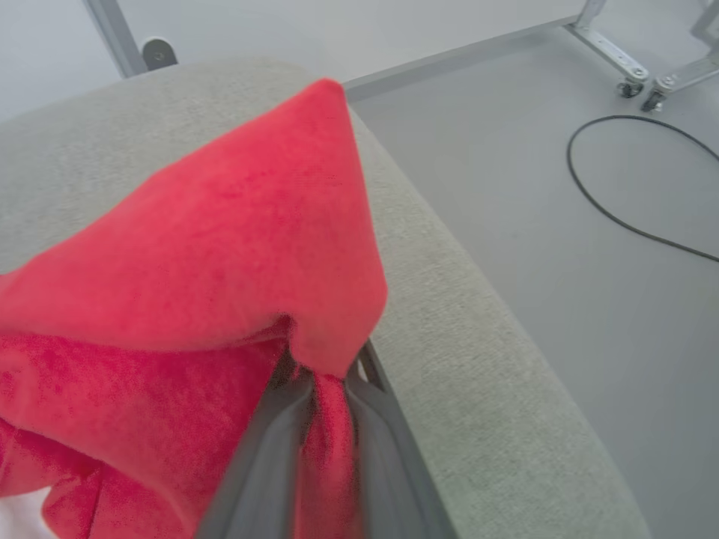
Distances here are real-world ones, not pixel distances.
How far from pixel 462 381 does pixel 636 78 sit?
0.916 m

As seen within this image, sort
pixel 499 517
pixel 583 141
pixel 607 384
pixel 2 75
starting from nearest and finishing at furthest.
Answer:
pixel 499 517
pixel 2 75
pixel 607 384
pixel 583 141

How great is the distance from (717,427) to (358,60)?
82.9 centimetres

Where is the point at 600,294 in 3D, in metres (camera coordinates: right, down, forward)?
(0.375, 0.039, 0.608)

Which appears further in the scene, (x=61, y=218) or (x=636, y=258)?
(x=636, y=258)

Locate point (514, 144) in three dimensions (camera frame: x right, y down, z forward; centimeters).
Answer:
(30.1, -24.4, 74.9)

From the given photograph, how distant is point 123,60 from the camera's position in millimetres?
442

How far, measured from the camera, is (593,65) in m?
0.862

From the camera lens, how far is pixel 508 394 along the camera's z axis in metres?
0.214

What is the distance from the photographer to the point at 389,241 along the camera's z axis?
259mm

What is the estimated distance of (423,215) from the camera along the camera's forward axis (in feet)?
0.903

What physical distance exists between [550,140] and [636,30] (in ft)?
1.531

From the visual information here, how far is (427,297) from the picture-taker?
240 millimetres

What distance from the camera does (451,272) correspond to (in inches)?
9.89

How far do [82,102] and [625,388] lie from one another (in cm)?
72.9

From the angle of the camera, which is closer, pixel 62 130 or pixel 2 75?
pixel 62 130

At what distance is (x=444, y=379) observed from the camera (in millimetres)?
214

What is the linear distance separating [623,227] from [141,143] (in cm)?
73.7

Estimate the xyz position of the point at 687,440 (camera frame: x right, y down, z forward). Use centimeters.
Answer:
(43.9, 22.9, 51.5)

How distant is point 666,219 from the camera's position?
0.678m

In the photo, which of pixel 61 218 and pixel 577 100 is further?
pixel 577 100

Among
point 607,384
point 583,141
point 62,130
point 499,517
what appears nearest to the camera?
point 499,517

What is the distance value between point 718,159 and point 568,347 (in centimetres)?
53.8
